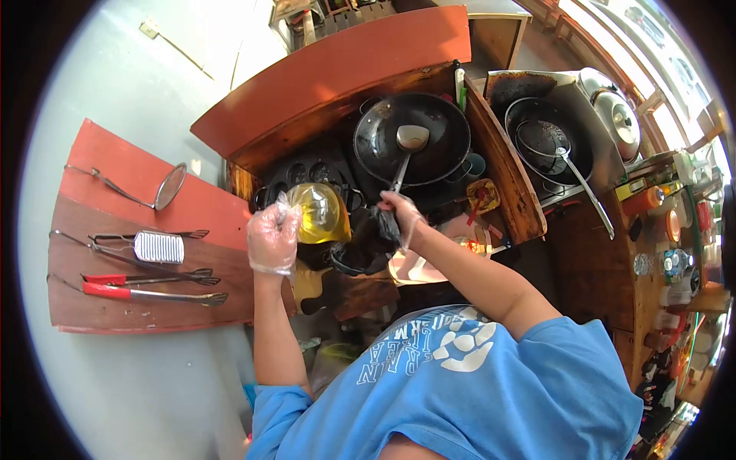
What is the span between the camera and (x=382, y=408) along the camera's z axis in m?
0.209

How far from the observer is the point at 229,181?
2.142ft

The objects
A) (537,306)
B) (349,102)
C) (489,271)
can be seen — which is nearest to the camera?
(537,306)

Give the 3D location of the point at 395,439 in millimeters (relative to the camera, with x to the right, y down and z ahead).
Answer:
(15, 199, 169)

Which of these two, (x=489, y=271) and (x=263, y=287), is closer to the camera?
(x=263, y=287)

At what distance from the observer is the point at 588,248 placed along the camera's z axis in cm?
105.3

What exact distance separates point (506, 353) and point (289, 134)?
2.572ft

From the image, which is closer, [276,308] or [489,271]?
[276,308]

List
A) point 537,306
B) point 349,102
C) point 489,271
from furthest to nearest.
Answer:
point 349,102
point 489,271
point 537,306

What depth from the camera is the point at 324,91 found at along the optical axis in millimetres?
590

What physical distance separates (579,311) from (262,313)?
1995 mm

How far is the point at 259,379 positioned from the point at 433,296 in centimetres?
48.4

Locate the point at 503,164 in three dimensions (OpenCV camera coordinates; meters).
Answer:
(0.332, -0.197, 0.554)

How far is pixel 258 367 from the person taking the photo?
1.092 ft

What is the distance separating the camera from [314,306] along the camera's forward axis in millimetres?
808

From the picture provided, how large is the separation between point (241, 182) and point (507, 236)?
3.047ft

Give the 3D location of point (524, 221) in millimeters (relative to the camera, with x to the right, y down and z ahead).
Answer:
(379, -43, 539)

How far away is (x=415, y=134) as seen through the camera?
2.159 ft

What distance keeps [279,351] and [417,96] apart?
2.418 ft

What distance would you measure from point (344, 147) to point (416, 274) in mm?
463

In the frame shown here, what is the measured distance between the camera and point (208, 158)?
2.115 feet

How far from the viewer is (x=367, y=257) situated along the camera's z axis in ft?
1.627
